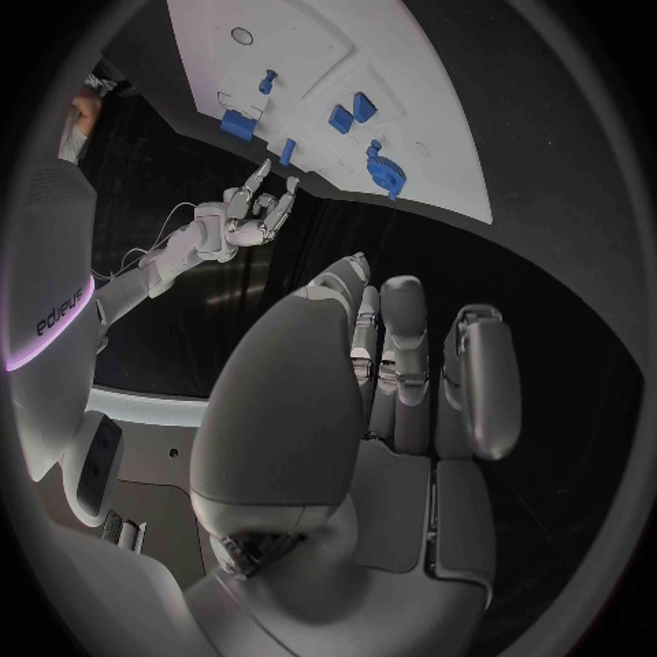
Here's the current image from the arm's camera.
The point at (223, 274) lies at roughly 40.6 inches from the camera.
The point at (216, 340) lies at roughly 46.9 inches from the camera.
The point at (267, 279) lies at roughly 46.6 inches from the camera.
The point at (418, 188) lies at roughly 9.2 inches from the camera.
